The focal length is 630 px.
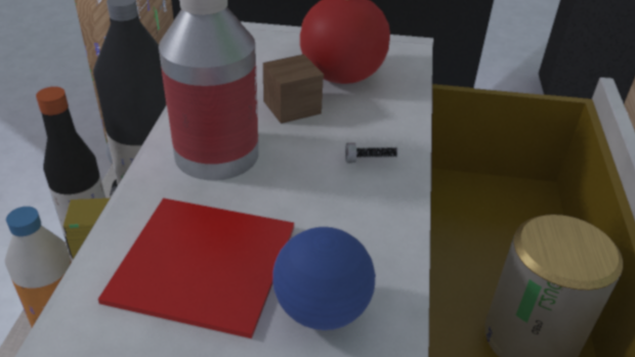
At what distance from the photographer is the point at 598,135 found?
1.919 ft

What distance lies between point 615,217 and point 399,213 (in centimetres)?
19.9

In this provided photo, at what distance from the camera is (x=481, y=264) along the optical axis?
591mm

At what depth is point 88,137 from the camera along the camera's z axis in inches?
93.28

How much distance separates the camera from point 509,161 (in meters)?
0.682

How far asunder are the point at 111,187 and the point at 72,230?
0.327 meters

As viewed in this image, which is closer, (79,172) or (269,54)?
(269,54)

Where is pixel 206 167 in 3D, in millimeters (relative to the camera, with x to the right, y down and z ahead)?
(-79, -8, 447)

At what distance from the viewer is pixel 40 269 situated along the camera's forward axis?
1.988ft

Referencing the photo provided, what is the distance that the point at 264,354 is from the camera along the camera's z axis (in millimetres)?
340

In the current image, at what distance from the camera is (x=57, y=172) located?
27.24 inches

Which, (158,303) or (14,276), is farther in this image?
(14,276)

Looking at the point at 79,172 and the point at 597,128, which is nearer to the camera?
the point at 597,128

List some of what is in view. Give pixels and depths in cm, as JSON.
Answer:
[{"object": "can", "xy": [551, 294], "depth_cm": 44.0}, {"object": "ball", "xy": [324, 278], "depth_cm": 31.9}, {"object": "cube", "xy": [292, 88], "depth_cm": 49.8}, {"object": "bottle", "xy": [210, 84], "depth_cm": 40.5}]

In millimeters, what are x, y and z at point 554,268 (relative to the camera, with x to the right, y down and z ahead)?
(162, 62, 438)

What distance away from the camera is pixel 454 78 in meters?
1.193

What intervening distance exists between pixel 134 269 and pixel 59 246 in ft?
0.950

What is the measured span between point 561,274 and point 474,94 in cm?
25.3
